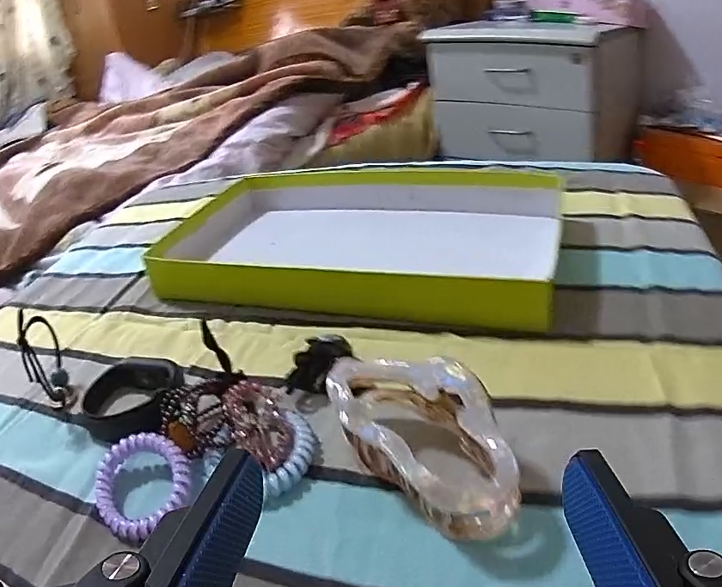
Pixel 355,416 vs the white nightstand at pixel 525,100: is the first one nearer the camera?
Yes

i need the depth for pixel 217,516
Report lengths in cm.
8.9 cm

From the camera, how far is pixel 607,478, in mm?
93 mm

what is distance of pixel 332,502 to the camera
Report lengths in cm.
20.5 cm

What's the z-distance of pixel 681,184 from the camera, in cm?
106.9 cm

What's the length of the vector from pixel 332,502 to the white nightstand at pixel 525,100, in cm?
102.8 cm

